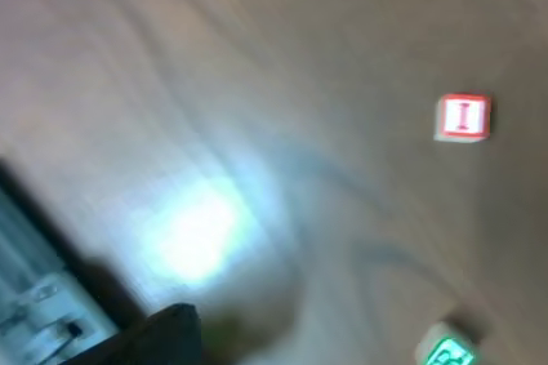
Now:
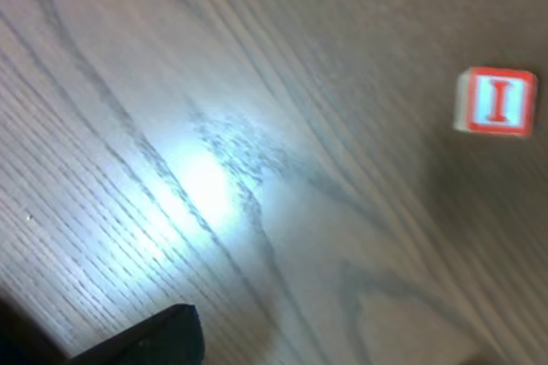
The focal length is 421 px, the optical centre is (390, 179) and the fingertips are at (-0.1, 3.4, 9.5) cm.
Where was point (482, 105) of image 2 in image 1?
[452, 119]
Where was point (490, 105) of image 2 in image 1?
[458, 119]
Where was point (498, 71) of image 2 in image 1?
[463, 96]
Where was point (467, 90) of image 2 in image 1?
[441, 110]
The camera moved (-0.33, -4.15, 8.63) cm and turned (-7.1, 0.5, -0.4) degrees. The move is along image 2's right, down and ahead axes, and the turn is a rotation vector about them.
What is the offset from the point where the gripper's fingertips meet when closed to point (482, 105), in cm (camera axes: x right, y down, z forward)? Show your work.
In image 1: (452, 119)
Lens distortion: small
With the camera's turn undone = (452, 119) rotated by (7.1, -0.5, 0.4) degrees = (450, 65)
Parallax in y = 65 - 105 = -40 px
Pixels from centre = 65 - 179 = -114 px
Depth = (focal length · move down - pixels from centre · move ahead) / parallax = (421 · (-4.15) - (-114) · 8.63) / (-40) = (-1747.15 - (-983.82)) / (-40) = -763.33 / (-40) = 19.1 cm
Right of the camera = (x - centre x) · depth / focal length = (482 - 390) · 19.1 / 421 = 4.2 cm
Down from the camera = (y - centre y) · depth / focal length = (105 - 179) · 19.1 / 421 = -3.4 cm
Offset = (right, down, depth) - fingertips = (4.2, -3.4, 19.1) - (-0.1, 3.4, 9.5) = (4.3, -6.8, 9.6) cm
Between the fingers? no
